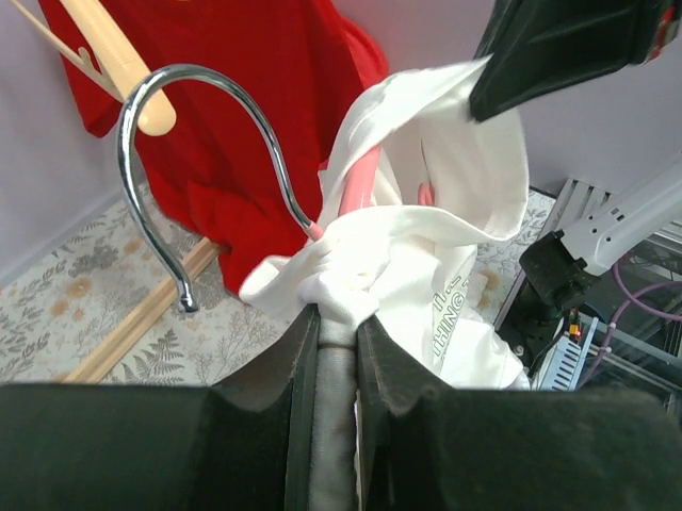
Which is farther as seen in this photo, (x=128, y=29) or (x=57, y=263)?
(x=57, y=263)

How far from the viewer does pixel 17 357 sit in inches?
24.09

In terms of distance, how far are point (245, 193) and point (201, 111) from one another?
0.16 m

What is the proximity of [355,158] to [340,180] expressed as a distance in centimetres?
1.0

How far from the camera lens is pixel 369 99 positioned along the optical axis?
17.8 cm

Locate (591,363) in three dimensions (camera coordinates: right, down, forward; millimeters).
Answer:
(356, 147, 586)

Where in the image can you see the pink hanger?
[361,184]

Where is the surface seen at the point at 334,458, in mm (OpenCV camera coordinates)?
(-2, 49, 103)

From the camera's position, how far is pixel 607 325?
613mm

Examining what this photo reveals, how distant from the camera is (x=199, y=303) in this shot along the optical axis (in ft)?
2.16

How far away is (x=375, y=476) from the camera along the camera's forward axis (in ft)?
0.20

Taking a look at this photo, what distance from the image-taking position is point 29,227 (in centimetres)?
71.1

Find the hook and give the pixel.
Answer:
[197,71]

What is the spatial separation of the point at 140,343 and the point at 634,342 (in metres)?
1.20

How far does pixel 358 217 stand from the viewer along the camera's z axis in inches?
5.61

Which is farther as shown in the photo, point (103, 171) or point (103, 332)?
point (103, 171)

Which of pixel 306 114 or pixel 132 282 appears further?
pixel 132 282

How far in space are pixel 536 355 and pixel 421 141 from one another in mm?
485

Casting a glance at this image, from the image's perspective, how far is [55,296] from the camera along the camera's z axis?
2.212 ft
